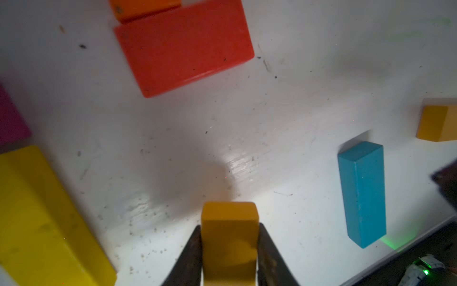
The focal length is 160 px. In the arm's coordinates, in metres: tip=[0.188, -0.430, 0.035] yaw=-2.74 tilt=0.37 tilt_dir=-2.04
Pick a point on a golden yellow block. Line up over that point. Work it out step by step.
Golden yellow block: at (229, 218)
Spot straight below the gripper: (227, 231)
Error right in the picture ≈ -0.003 m
Error up in the picture ≈ 0.019 m
Picture right, in the arm's axes = (cos(yaw), sin(yaw)) = (cos(-2.74), sin(-2.74)) = (-0.920, -0.391)
Picture up, in the arm's axes = (-sin(yaw), cos(yaw)) = (0.391, -0.920)
Move = error right × picture right + error up × picture up = -0.003 × (-0.920, -0.391) + 0.019 × (0.391, -0.920) = (0.010, -0.016) m
Goal = tip + move = (0.188, -0.430) + (0.010, -0.016) = (0.198, -0.446) m
Distance to move = √(0.010² + (-0.016)²) = 0.019 m
Lined up before moving (within 0.02 m)? 0.019 < 0.02, so yes
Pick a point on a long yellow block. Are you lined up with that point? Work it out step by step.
Long yellow block: at (51, 252)
Spot straight below the gripper: (227, 231)
Error right in the picture ≈ -0.088 m
Error up in the picture ≈ 0.004 m
Picture right, in the arm's axes = (cos(yaw), sin(yaw)) = (cos(-2.74), sin(-2.74)) = (-0.920, -0.391)
Picture up, in the arm's axes = (-sin(yaw), cos(yaw)) = (0.391, -0.920)
Move = error right × picture right + error up × picture up = -0.088 × (-0.920, -0.391) + 0.004 × (0.391, -0.920) = (0.083, 0.031) m
Goal = tip + move = (0.188, -0.430) + (0.083, 0.031) = (0.271, -0.399) m
Distance to move = √(0.083² + 0.031²) = 0.089 m
Lined up (within 0.02 m)? 0.089 ≥ 0.02, so no
